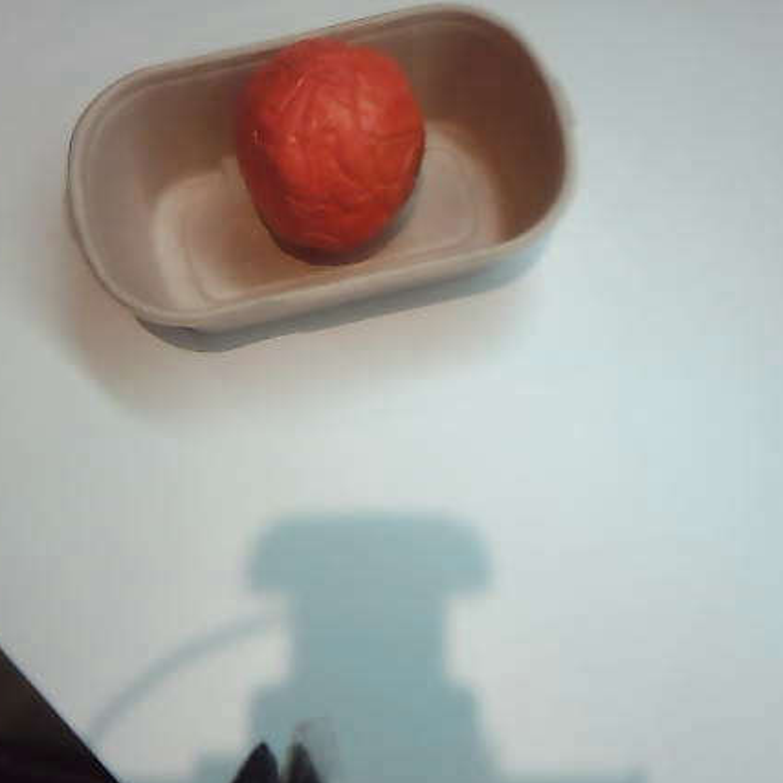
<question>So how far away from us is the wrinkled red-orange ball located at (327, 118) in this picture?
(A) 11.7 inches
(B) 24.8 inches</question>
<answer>A</answer>
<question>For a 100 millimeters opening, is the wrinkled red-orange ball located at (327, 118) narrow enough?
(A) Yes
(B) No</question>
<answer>A</answer>
